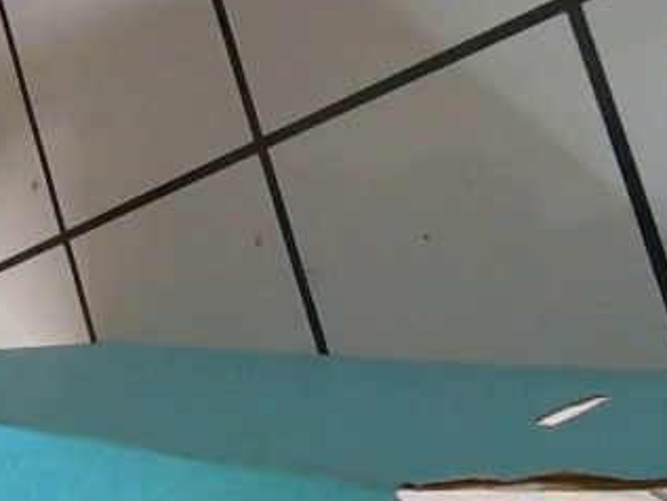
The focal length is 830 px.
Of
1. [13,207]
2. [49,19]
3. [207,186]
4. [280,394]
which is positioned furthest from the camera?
[13,207]

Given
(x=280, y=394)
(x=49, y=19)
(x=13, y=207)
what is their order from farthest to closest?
1. (x=13, y=207)
2. (x=49, y=19)
3. (x=280, y=394)

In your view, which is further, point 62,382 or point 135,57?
point 135,57

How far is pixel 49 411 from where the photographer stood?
0.486 ft

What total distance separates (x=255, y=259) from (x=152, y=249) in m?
0.045

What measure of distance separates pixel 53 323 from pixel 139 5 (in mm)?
128

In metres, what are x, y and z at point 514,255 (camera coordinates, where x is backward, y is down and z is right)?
(-0.219, 0.001, 0.046)

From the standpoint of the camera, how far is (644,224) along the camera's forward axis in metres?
0.201

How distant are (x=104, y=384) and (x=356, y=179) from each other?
9.6 centimetres

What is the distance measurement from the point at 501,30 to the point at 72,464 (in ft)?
0.493

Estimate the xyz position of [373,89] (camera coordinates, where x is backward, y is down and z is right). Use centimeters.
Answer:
(-23.5, -4.5, 1.1)

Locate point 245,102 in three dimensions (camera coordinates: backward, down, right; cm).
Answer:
(-25.9, -4.6, -2.8)

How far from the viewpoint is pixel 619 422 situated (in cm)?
13.4

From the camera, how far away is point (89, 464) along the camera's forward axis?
123mm

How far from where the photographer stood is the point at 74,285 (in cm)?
31.1

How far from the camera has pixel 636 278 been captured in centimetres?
20.3

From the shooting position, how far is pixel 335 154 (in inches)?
9.60

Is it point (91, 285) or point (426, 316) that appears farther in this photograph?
point (91, 285)

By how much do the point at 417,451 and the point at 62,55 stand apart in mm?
239

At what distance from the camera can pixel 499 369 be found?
21.0cm

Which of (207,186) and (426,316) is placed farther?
(207,186)

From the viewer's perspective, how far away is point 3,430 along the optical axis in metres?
0.135

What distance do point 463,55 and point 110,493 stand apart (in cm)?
14.8
